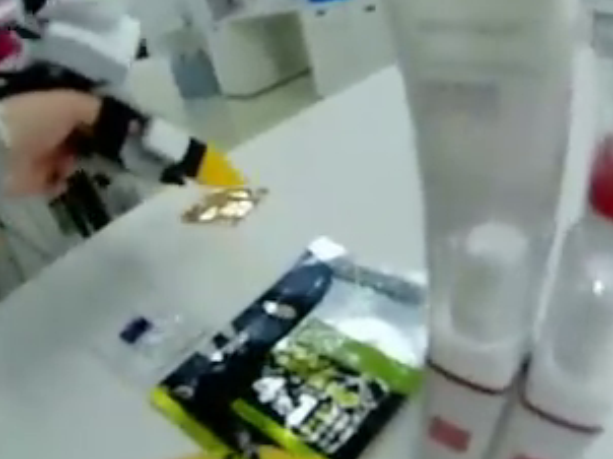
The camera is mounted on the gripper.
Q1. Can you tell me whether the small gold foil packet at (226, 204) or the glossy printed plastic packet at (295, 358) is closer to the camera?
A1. The glossy printed plastic packet.

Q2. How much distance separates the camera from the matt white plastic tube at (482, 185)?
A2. 4.6 inches.

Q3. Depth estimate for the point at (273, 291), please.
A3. 10.7 inches.

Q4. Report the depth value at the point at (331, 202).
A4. 14.2 inches.

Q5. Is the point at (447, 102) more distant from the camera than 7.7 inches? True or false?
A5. False.

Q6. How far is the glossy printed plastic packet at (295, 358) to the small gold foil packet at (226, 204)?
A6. 8.3 inches.

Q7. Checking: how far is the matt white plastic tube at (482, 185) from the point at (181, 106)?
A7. 83.1 inches.

